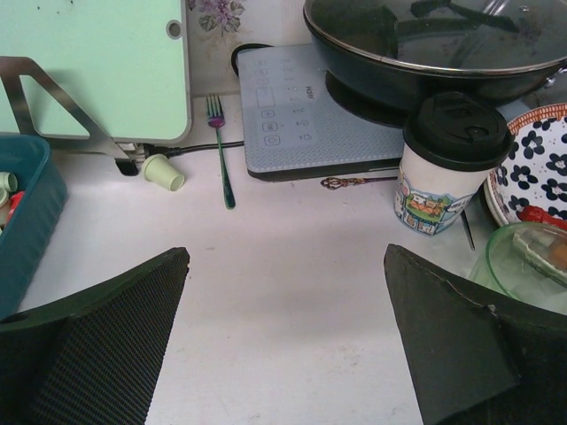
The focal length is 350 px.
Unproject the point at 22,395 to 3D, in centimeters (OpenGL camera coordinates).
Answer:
(-4.7, -3.2, -6.2)

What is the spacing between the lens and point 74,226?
38.5 cm

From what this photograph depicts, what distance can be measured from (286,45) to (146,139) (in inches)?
11.27

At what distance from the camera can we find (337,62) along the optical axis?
1.198 feet

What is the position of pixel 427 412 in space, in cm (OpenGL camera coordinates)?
(4.3, -6.0, -10.5)

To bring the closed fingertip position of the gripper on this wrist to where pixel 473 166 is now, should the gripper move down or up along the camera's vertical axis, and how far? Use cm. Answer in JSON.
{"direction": "up", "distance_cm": 5.7}

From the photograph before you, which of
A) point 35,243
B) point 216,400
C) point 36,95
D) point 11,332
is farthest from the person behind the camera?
point 36,95

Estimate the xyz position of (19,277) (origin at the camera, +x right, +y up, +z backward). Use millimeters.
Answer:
(-247, -58, -319)

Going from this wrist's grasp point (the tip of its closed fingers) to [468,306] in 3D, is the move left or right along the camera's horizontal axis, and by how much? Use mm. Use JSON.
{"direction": "right", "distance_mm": 49}

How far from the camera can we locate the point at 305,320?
30.9cm

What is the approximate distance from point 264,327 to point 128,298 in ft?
0.73

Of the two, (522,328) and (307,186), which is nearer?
(522,328)

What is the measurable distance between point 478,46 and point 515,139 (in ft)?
0.41

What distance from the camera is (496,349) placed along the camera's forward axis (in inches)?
2.73

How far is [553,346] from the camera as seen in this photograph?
2.15 inches

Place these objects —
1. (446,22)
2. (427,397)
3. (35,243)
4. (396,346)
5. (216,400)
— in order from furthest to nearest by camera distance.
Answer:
(446,22), (35,243), (396,346), (216,400), (427,397)

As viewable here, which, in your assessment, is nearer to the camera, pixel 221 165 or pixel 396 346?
pixel 396 346

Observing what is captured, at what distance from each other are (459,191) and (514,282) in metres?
0.09

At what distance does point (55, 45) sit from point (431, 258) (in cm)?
45.6

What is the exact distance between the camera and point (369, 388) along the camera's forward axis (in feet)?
0.90

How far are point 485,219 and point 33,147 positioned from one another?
0.51 m

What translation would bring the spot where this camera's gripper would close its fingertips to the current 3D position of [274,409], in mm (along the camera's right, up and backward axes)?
(-4, -131, -116)

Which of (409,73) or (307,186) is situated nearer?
(409,73)

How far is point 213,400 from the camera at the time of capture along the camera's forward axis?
0.27m

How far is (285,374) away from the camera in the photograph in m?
0.28

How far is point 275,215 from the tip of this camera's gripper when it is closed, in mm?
240

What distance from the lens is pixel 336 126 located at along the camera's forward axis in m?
0.41
